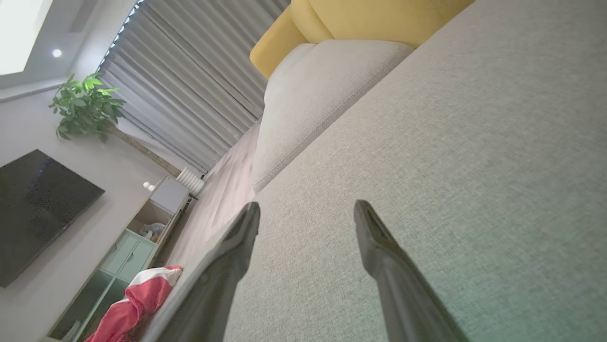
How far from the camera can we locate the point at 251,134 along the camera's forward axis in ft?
10.62

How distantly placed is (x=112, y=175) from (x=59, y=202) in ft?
2.47

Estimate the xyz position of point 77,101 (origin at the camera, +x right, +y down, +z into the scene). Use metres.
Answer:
(-2.449, -0.963, 2.419)

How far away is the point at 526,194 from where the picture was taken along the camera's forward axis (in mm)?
134

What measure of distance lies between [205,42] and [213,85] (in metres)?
0.54

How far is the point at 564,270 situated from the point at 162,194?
3.10m

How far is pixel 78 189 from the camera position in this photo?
223.5 cm

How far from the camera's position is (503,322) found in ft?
0.37

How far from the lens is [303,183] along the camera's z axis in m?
0.33

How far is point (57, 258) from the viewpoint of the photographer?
73.28 inches

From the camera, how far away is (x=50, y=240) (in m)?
1.82

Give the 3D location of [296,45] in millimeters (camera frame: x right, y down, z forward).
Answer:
(-80, -1514, 2419)

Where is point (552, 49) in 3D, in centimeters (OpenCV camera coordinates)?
(20.1, -11.4, 17.5)

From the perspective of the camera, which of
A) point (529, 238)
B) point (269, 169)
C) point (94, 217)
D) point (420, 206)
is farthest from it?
point (94, 217)

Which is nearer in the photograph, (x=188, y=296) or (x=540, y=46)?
(x=188, y=296)

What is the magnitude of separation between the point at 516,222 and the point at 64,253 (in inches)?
112.95

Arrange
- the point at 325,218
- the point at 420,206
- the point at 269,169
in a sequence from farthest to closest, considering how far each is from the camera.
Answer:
the point at 269,169 → the point at 325,218 → the point at 420,206

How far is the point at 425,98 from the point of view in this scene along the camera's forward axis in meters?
0.25

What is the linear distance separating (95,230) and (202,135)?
1.99m

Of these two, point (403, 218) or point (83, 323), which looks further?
point (83, 323)

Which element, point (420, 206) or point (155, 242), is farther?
point (155, 242)

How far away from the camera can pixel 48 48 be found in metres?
2.47

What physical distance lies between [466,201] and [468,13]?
34.5 centimetres
